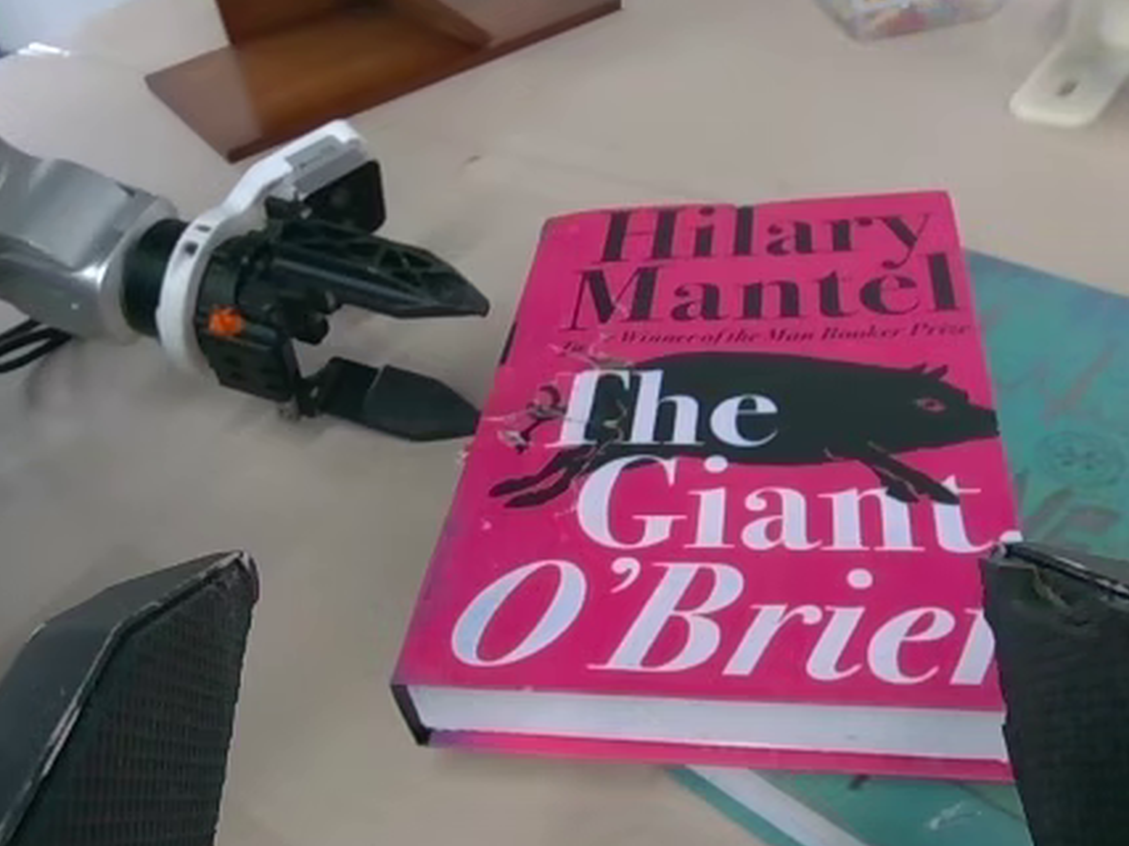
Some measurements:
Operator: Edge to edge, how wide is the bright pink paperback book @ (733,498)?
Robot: 15.1 centimeters.
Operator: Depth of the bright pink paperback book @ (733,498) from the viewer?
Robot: 28.4 centimeters.
